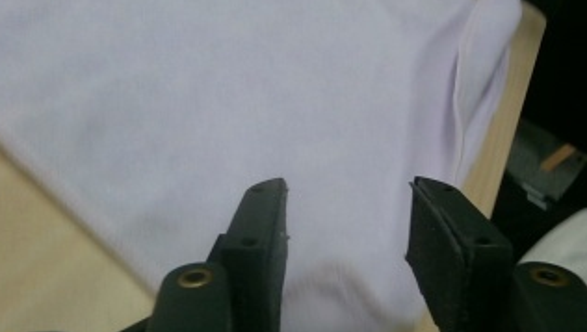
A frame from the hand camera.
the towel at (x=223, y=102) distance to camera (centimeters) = 21.8
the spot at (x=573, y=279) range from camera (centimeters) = 6.5
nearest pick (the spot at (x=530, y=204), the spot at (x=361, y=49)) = spot at (x=361, y=49)
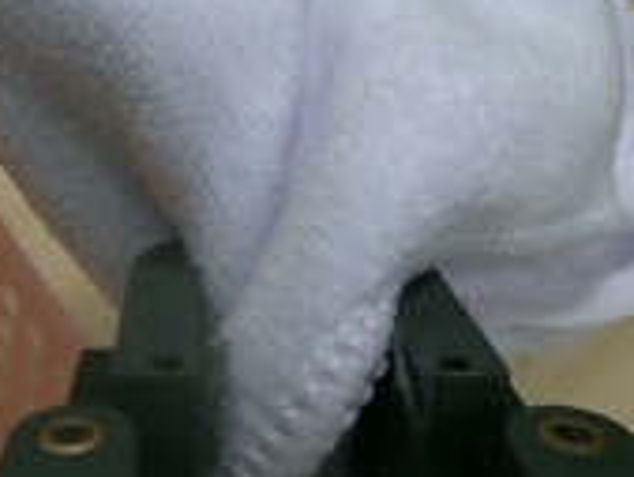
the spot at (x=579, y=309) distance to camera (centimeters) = 13.5
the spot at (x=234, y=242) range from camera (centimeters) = 9.3
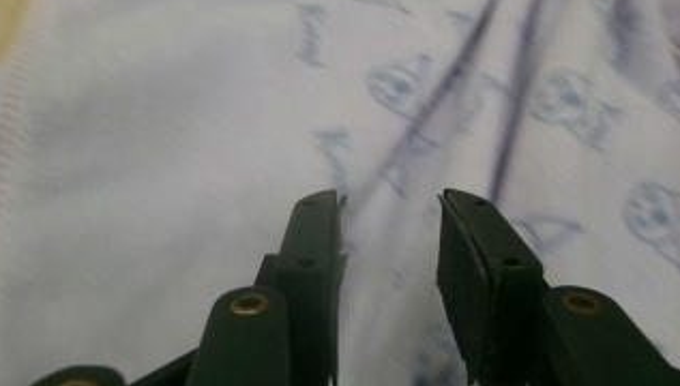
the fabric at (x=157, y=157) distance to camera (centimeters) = 12.1
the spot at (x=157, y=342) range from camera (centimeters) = 9.4
